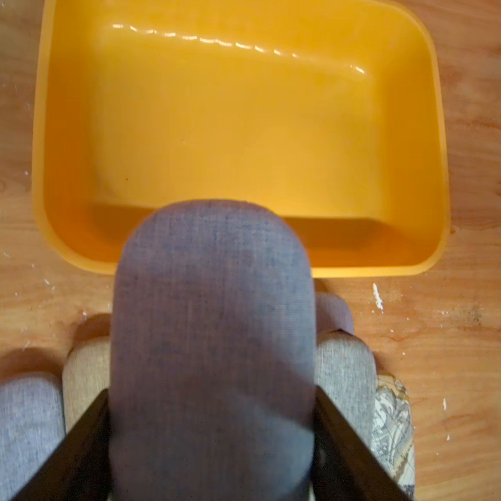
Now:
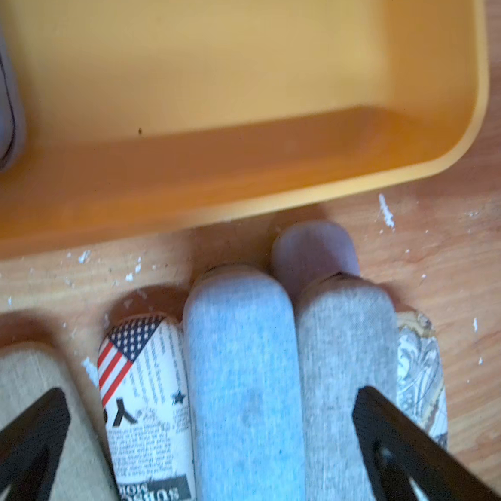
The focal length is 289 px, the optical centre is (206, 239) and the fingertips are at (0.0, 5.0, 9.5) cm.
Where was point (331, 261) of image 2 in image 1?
[335, 323]
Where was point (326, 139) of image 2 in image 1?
[340, 237]
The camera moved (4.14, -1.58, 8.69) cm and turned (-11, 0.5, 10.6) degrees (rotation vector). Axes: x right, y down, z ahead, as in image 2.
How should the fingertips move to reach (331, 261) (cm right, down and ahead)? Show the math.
Same point in image 1: (335, 323)
Lens distortion: small, but non-square pixels can throw off triangulation
Estimated depth ~ 19.8 cm
Right of the camera = (x - centre x) * depth / focal length = (331 - 206) * 19.8 / 289 = 8.6 cm
Down from the camera = (y - centre y) * depth / focal length = (261 - 239) * 19.8 / 289 = 1.5 cm
Offset = (right, down, depth) - fingertips = (8.6, 1.5, 19.8) - (0.0, 5.0, 9.5) = (8.6, -3.5, 10.3) cm
If I closed now, would that point be between the fingertips? no
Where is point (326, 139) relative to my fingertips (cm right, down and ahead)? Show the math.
Same point in image 1: (340, 237)
Lens distortion: small, but non-square pixels can throw off triangulation
Estimated depth ~ 22.5 cm
Right of the camera ~ 9.4 cm
Down from the camera ~ -7.3 cm
Offset = (right, down, depth) - fingertips = (9.4, -7.3, 22.5) - (0.0, 5.0, 9.5) = (9.4, -12.3, 13.0) cm
If I closed now, would that point be between the fingertips? no
